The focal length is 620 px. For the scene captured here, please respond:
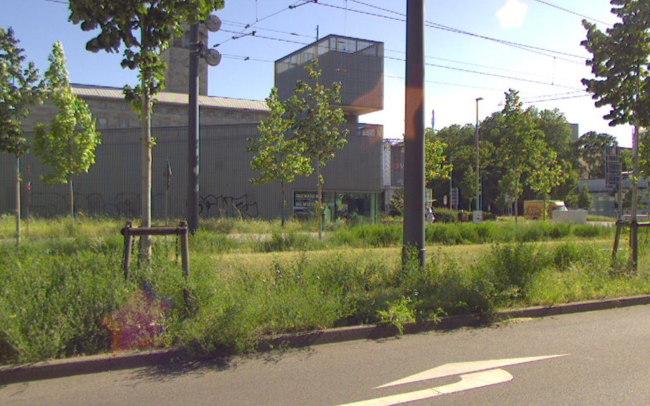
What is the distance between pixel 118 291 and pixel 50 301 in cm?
61

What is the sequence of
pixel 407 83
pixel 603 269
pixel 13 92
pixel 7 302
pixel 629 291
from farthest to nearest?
pixel 13 92, pixel 603 269, pixel 407 83, pixel 629 291, pixel 7 302

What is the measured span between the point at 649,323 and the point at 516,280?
1742 mm

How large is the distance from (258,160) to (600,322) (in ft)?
95.1

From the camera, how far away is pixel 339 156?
45.4m

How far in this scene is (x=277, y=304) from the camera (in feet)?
21.6

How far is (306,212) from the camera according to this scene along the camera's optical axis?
130ft

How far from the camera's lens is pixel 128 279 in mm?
6187

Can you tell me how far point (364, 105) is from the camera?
4802 centimetres

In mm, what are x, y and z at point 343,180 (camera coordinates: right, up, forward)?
(1242, 1582, 45619)

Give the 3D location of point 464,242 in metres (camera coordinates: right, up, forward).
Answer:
(4.30, -1.16, 19.67)

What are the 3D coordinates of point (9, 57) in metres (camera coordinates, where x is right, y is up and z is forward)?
(-8.21, 3.65, 15.79)

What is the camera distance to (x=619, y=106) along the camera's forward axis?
42.0 ft

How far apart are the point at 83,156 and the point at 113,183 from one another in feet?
24.5

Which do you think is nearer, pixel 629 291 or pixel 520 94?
pixel 629 291

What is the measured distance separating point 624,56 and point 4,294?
1175 centimetres

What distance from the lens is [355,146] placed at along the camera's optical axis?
151 feet

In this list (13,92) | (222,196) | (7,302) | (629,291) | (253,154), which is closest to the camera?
(7,302)

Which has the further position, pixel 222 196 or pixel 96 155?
pixel 222 196

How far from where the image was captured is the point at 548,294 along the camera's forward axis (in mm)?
8920

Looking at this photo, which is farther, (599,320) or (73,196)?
(73,196)

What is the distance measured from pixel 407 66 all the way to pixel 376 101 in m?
36.9

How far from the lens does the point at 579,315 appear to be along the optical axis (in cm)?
820
